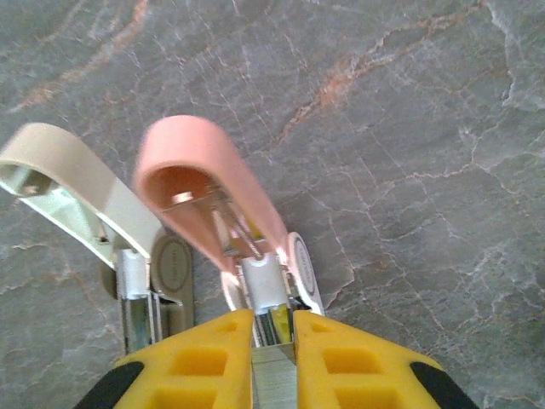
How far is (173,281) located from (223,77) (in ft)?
0.30

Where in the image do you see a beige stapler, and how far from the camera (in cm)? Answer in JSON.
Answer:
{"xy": [72, 182], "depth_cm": 9.3}

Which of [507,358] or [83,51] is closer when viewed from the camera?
[507,358]

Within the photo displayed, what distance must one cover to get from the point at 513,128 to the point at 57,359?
22.2 cm

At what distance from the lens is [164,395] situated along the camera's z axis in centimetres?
5.8

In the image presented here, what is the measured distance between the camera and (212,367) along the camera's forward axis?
72 mm

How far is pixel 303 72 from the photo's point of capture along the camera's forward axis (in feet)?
0.46

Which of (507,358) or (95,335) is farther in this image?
(95,335)

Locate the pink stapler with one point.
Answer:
[200, 175]

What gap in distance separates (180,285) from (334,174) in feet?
0.25

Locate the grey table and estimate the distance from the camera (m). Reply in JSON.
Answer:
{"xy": [409, 128], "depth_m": 0.125}

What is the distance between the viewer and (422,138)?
0.12m

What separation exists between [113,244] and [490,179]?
0.14m

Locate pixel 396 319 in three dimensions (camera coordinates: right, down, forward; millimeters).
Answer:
(43, 43, 119)

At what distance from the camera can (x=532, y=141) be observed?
0.369 feet

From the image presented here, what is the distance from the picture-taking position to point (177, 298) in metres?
0.13

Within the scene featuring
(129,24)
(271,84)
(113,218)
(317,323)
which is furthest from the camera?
(129,24)

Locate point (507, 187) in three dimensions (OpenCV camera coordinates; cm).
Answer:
(7.9, -0.5, 11.3)

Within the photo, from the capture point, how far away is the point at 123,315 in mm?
132

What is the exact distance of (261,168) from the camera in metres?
0.14
